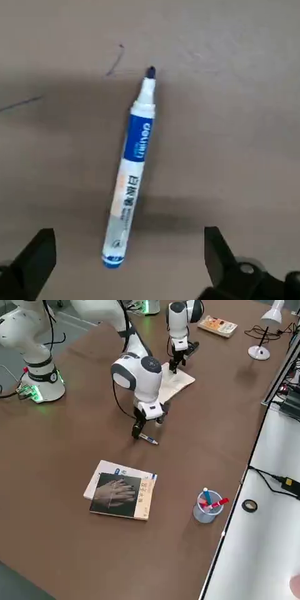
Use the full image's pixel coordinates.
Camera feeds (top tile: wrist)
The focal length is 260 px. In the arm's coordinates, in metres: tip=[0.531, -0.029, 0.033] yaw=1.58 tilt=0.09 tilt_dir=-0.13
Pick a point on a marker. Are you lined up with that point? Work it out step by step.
Marker: at (128, 171)
Where the gripper would land: (133, 215)
Offset right in the picture ≈ -0.003 m
Offset up in the picture ≈ 0.031 m
Picture right, in the arm's axes = (cos(yaw), sin(yaw)) = (cos(1.58), sin(1.58)) = (-0.009, 1.000)
Picture up, in the arm's axes = (-sin(yaw), cos(yaw)) = (-1.000, -0.009)
Move = offset right × picture right + offset up × picture up = -0.003 × (-0.009, 1.000) + 0.031 × (-1.000, -0.009) = (-0.031, -0.003) m
Target = tip + move = (0.531, -0.029) + (-0.031, -0.003) = (0.500, -0.032) m
Distance to move = √((-0.031)² + (-0.003)²) = 0.031 m
Lined up (within 0.02 m)? 0.031 ≥ 0.02, so no
